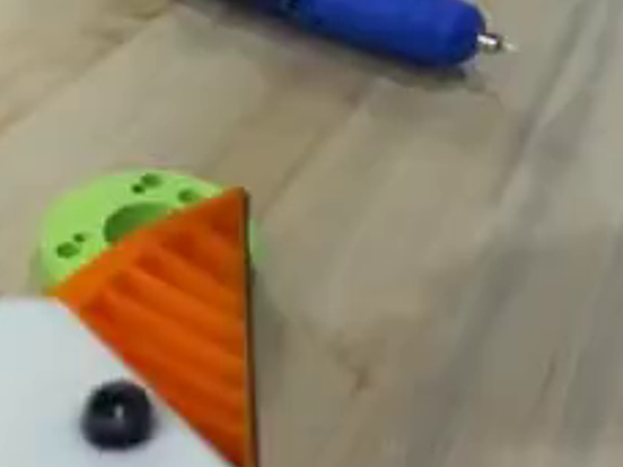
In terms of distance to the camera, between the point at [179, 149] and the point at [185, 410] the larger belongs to the point at [179, 149].
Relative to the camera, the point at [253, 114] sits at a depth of 52 centimeters.
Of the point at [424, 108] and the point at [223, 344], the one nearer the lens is the point at [223, 344].
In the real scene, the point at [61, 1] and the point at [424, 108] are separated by 23 centimeters, point to point.
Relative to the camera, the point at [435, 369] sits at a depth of 40 centimeters.
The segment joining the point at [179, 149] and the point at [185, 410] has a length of 35 centimeters.
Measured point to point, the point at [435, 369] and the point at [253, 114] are 19 centimeters apart.
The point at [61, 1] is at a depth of 59 centimeters.
